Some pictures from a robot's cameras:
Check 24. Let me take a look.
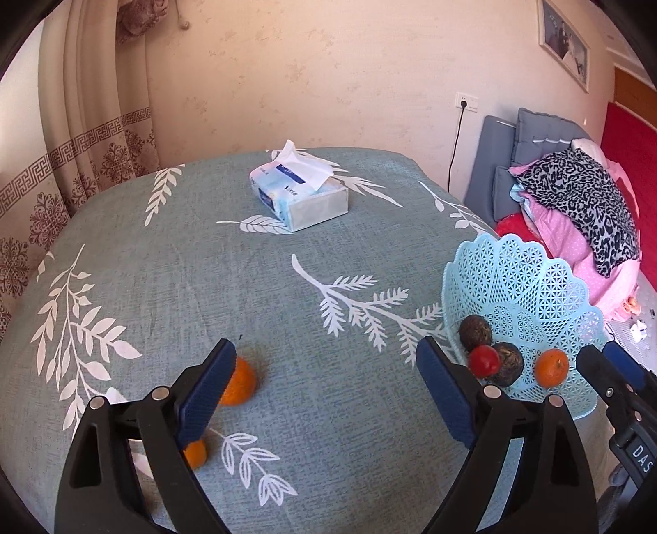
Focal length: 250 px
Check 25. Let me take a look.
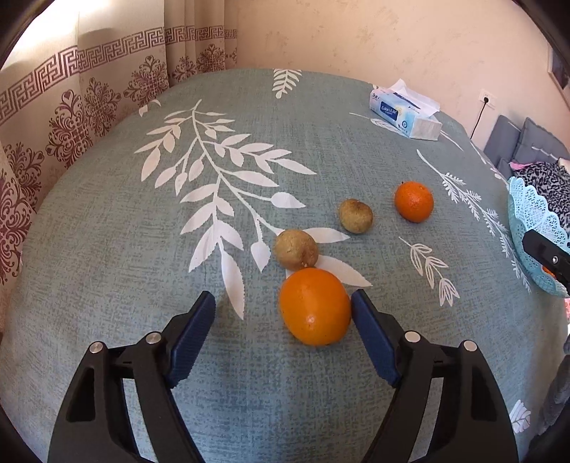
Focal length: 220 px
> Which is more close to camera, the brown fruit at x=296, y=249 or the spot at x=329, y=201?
brown fruit at x=296, y=249
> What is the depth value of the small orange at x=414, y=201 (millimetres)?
166
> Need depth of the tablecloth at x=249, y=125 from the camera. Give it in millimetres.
260
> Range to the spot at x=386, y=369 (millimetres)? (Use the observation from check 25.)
64
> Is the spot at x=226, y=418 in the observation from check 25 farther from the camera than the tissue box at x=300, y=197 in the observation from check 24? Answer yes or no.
no
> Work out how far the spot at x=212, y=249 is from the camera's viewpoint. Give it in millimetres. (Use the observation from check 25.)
149
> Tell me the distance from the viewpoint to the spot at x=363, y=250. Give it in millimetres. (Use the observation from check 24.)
295
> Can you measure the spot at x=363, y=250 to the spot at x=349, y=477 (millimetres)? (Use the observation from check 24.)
236
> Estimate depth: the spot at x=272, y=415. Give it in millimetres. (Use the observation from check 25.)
86
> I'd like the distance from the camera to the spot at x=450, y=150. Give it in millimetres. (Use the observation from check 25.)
305
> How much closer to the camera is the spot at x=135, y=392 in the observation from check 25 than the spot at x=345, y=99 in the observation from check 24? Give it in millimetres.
835
